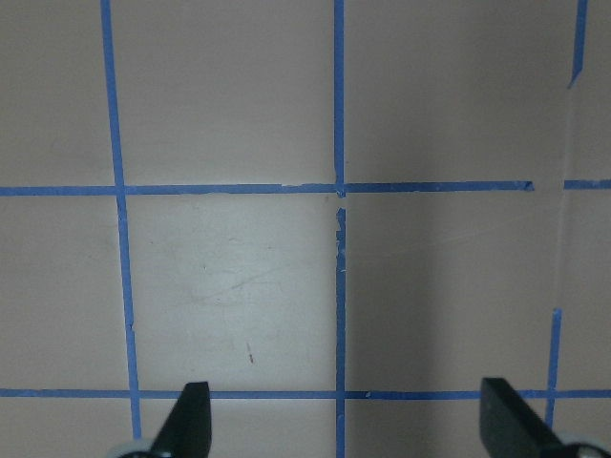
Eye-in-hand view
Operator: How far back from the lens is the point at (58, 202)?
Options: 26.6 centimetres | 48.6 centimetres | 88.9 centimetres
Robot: 48.6 centimetres
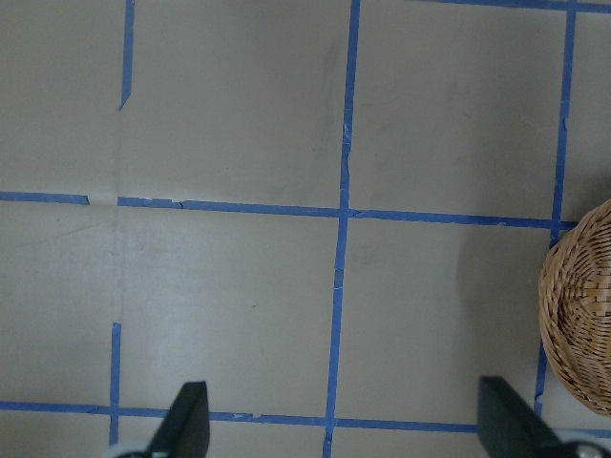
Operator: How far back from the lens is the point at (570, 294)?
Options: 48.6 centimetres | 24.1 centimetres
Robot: 48.6 centimetres
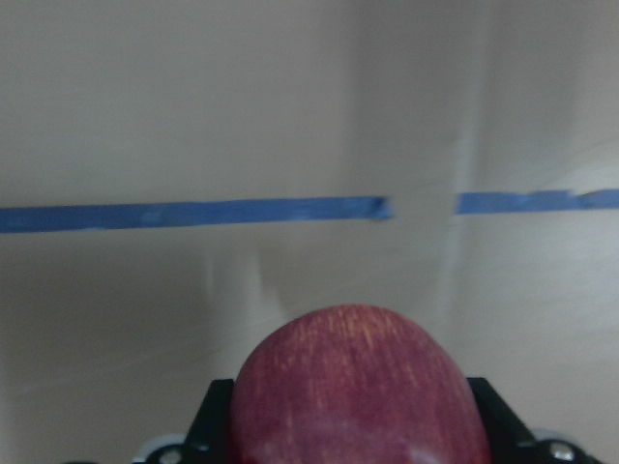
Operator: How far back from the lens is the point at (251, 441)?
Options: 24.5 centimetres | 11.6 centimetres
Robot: 11.6 centimetres
